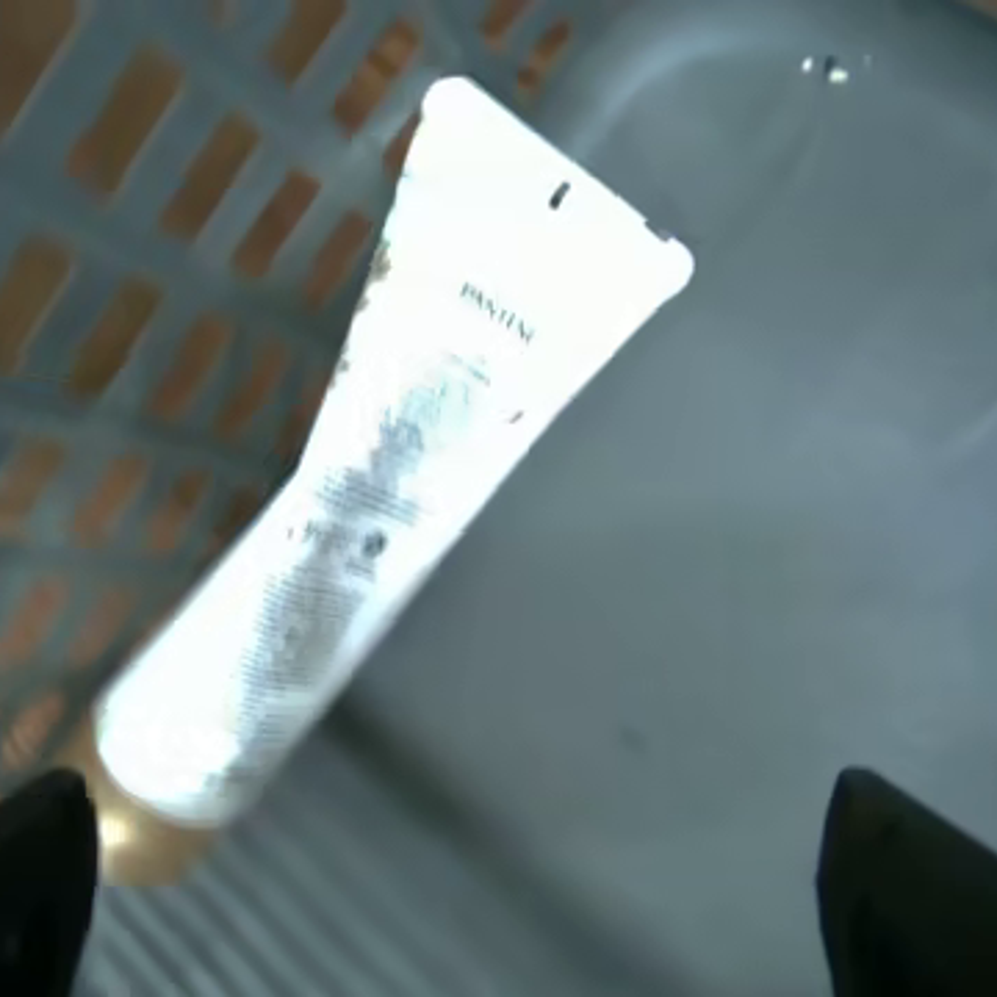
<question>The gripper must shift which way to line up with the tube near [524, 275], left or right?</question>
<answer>Right, as far as I can tell.</answer>
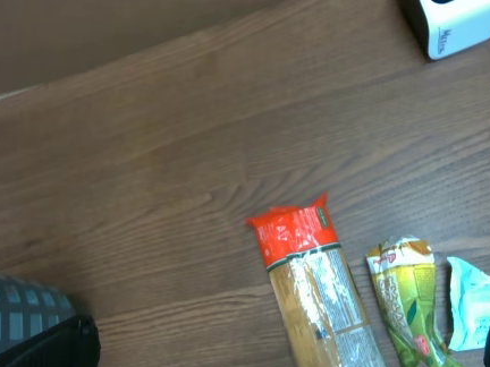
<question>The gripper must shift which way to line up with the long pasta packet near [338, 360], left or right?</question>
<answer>Right, as far as I can tell.</answer>
